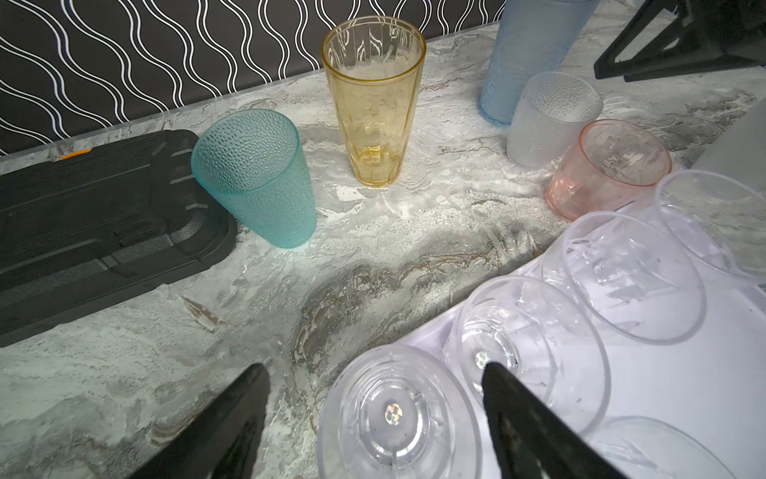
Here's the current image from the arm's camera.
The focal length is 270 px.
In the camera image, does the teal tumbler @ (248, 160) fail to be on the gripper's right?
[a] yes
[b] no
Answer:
a
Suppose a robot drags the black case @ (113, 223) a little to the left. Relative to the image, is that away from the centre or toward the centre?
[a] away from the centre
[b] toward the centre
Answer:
a
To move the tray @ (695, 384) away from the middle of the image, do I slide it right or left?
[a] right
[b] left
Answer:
a
